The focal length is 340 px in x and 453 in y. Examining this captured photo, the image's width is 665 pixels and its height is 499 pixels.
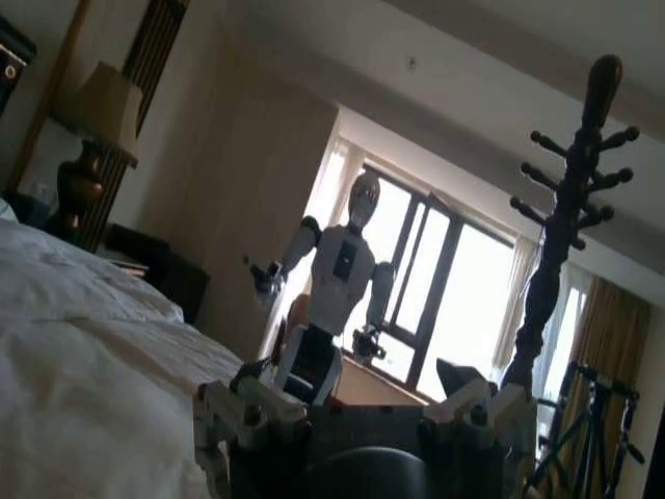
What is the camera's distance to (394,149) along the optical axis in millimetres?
3577

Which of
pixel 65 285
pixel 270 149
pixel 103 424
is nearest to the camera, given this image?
pixel 103 424

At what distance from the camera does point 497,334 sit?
411.7 cm

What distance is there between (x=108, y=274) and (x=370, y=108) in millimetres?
2602

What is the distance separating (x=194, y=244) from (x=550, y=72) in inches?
122.76

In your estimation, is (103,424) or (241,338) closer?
(103,424)

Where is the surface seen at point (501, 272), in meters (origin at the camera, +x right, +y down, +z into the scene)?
(2.142, 0.152, 4.322)

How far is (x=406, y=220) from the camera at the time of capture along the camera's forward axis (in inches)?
175.33

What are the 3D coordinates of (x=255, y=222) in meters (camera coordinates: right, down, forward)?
(-0.781, -0.251, 3.321)

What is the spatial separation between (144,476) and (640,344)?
505.5cm

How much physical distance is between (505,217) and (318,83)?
7.410ft

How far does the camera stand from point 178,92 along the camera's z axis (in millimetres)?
2761

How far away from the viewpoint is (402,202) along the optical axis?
4.496 meters

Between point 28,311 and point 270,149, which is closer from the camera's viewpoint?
point 28,311

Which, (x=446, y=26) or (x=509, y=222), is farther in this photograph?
(x=509, y=222)

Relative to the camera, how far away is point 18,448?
1.514 ft

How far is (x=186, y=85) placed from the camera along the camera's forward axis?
2.836 meters

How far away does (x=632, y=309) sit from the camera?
152.39 inches

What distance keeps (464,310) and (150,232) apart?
361.3 centimetres

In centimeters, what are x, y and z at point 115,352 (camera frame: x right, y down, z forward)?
(-55.2, 18.1, 84.8)

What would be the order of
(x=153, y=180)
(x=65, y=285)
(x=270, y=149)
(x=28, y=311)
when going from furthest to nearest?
(x=270, y=149)
(x=153, y=180)
(x=65, y=285)
(x=28, y=311)

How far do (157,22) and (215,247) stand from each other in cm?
151.1

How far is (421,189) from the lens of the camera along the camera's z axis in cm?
442.3
